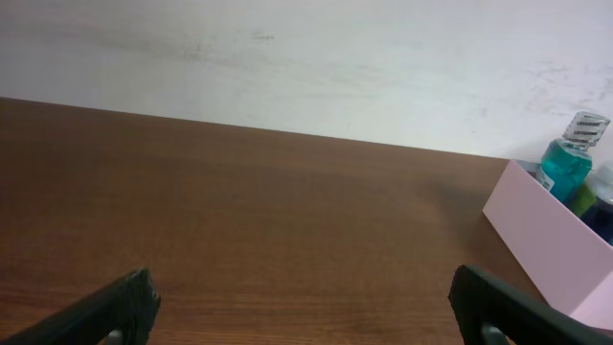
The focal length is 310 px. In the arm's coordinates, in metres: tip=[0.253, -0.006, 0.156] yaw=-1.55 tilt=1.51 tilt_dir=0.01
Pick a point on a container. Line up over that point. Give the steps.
Container: pixel (546, 241)
Going straight down, the gripper lands: below the picture
Gap right in the picture ~ 0.293 m
Gap up in the picture ~ 0.202 m
Picture right, in the arm's axes = (cos(yaw), sin(yaw)) = (cos(-1.55), sin(-1.55)) = (0.021, -1.000)
Picture up, in the arm's axes = (-sin(yaw), cos(yaw)) = (1.000, 0.021)
Move = gap right * picture right + gap up * picture up = 0.293 * (0.021, -1.000) + 0.202 * (1.000, 0.021) = (0.208, -0.289) m
Goal = tip + move = (0.253, -0.006) + (0.208, -0.289) = (0.461, -0.295) m
Distance to move = sqrt(0.208**2 + (-0.289)**2) = 0.356 m
Already lined up (within 0.02 m)? 0.356 >= 0.02, so no
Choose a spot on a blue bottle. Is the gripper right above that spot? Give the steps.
Blue bottle: pixel (568, 163)
Going straight down, the gripper lands: below the picture
Gap right in the picture ~ 0.320 m
Gap up in the picture ~ 0.260 m
Picture right, in the arm's axes = (cos(yaw), sin(yaw)) = (cos(-1.55), sin(-1.55)) = (0.021, -1.000)
Picture up, in the arm's axes = (-sin(yaw), cos(yaw)) = (1.000, 0.021)
Move = gap right * picture right + gap up * picture up = 0.320 * (0.021, -1.000) + 0.260 * (1.000, 0.021) = (0.267, -0.315) m
Goal = tip + move = (0.253, -0.006) + (0.267, -0.315) = (0.520, -0.321) m
Distance to move = sqrt(0.267**2 + (-0.315)**2) = 0.413 m
Lined up (within 0.02 m)? 0.413 >= 0.02, so no
